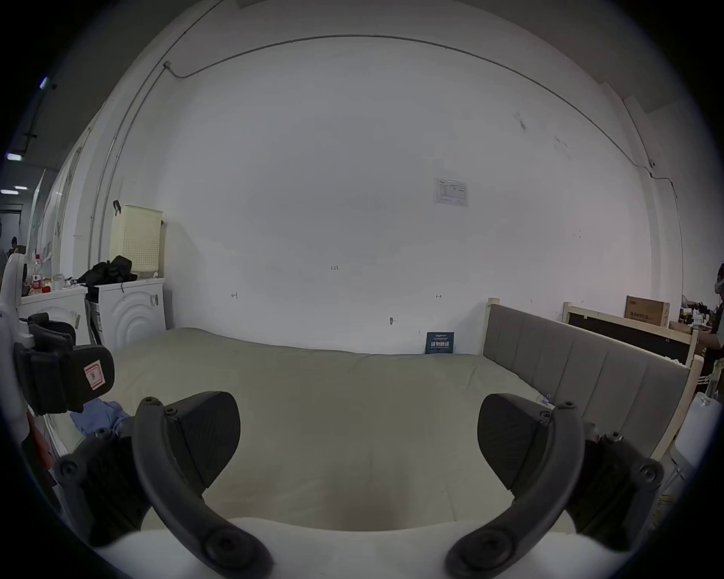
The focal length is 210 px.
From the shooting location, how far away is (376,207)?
115.4cm

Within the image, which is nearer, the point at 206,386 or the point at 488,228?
the point at 206,386

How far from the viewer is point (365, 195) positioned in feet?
3.763

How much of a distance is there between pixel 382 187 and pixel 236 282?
1.045 metres

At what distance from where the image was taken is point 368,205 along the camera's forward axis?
115.3 cm

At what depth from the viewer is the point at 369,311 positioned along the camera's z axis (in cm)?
120.0

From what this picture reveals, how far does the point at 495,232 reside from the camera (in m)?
1.164

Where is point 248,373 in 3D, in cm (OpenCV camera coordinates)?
(-47.0, 34.6, 76.8)

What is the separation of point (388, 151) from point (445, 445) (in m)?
1.430

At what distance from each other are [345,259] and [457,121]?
1264 millimetres

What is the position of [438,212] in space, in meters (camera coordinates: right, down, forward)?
(0.451, -0.457, 1.158)

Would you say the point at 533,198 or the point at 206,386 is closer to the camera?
the point at 206,386

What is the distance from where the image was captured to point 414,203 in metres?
1.153

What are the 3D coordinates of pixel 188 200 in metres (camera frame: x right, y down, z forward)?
(-1.258, -0.652, 1.131)

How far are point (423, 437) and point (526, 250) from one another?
4.433ft

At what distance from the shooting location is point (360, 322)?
3.949 feet

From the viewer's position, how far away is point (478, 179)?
1.135 metres

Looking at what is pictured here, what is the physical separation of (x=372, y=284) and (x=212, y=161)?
1430mm

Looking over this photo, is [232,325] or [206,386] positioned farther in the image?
[232,325]

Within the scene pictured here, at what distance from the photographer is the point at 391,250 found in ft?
3.856

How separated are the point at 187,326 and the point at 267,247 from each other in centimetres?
87.8
